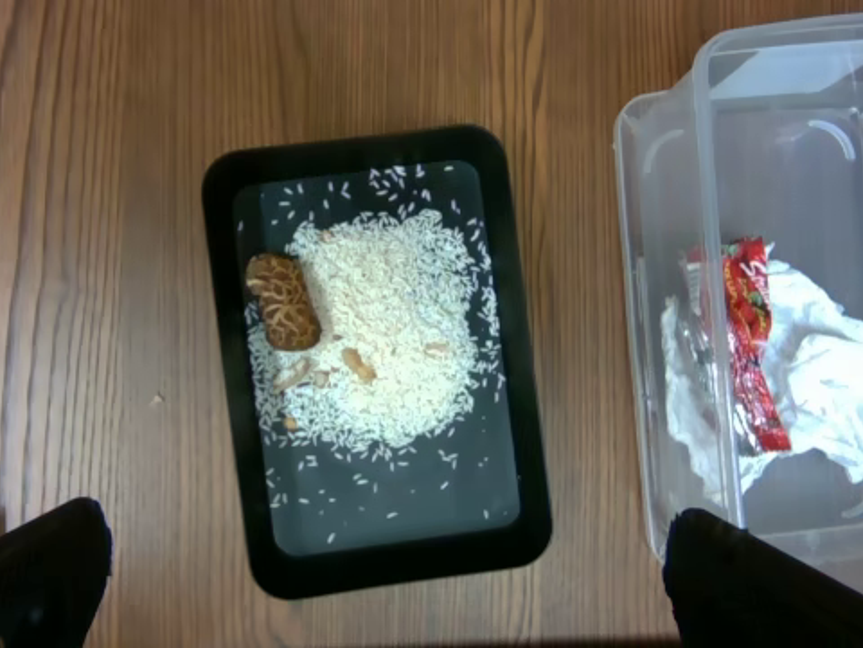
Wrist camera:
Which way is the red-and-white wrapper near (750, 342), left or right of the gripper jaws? right
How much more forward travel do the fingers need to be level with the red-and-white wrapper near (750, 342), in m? about 0.253 m
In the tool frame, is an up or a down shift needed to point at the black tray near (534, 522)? down
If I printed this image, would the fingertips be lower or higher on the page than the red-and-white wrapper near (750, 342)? lower
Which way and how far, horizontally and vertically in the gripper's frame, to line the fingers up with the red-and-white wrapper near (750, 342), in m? right 0.227 m, then down 0.098 m
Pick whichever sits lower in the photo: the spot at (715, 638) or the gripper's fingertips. the spot at (715, 638)
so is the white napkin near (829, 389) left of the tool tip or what no
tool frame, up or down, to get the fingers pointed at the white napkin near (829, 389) down
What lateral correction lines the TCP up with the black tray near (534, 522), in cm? right 9.8 cm
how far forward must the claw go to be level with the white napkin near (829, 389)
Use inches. about 10.0 in
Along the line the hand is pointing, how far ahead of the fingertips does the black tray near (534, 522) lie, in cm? about 22.5 cm
